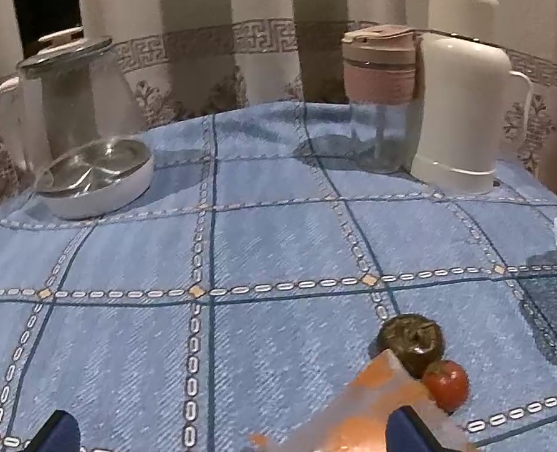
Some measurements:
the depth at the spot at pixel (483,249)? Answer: 12.5 in
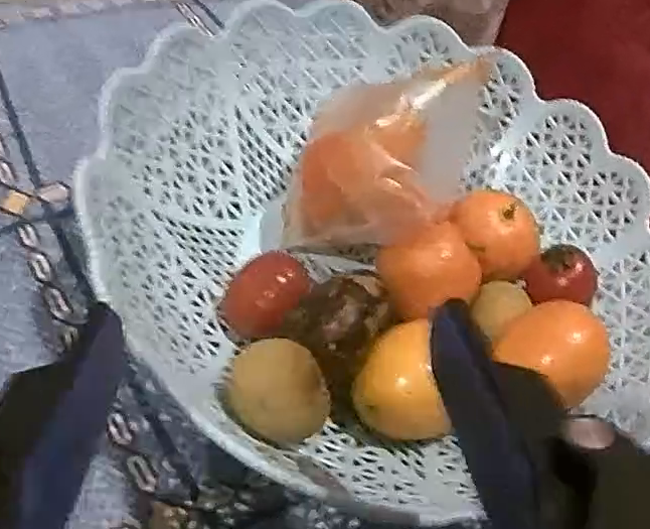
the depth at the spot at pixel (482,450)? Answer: 3.7 in
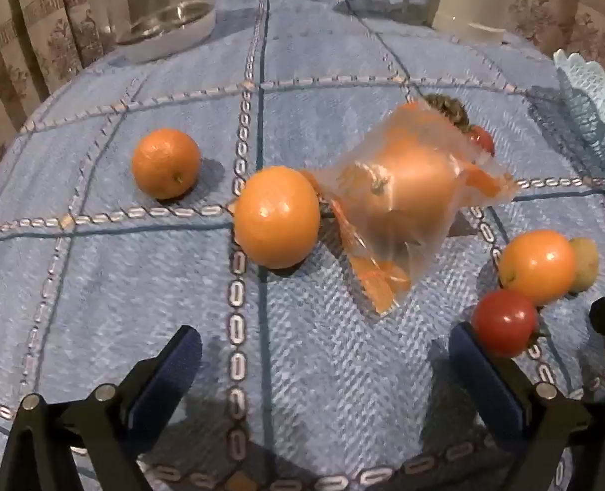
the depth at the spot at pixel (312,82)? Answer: 8.9 in
